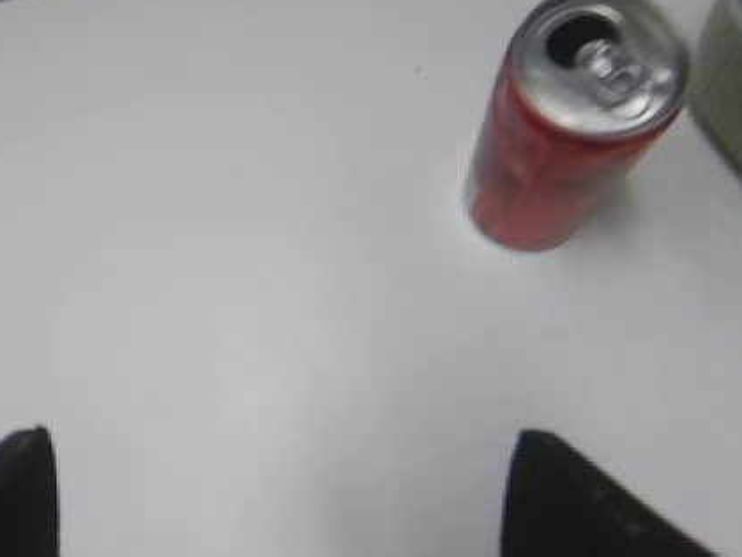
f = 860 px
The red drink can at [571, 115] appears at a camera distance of 27 cm.
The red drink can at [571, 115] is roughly 5 cm across.
